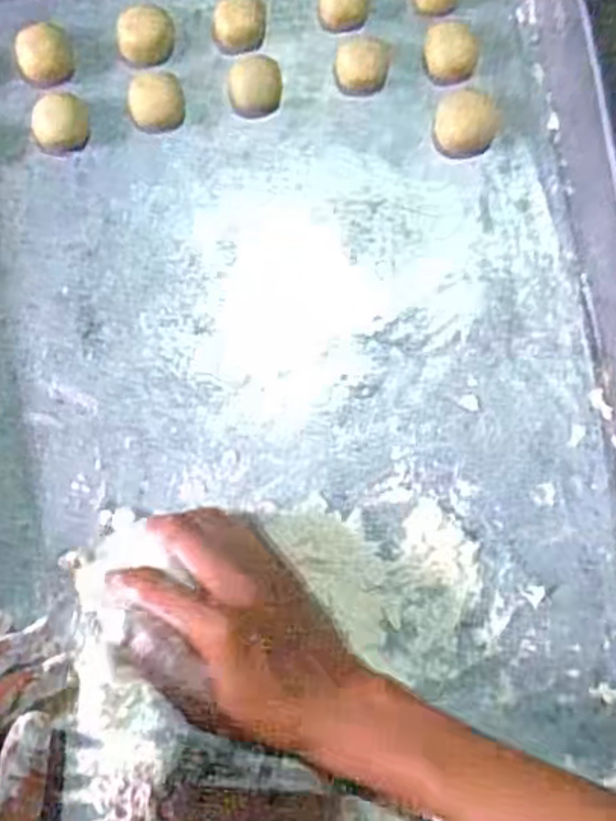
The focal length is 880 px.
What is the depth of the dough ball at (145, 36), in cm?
48.3
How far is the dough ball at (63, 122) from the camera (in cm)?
48.3
